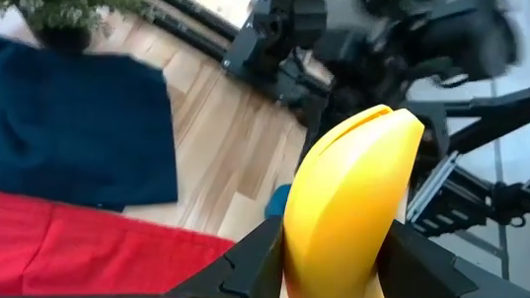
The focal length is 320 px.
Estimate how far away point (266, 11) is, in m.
0.466
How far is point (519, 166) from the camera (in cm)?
269.4
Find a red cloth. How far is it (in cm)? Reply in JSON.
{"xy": [67, 251], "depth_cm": 35.3}
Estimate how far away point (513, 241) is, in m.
2.256
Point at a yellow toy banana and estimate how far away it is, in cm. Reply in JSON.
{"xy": [349, 184], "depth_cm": 8.2}
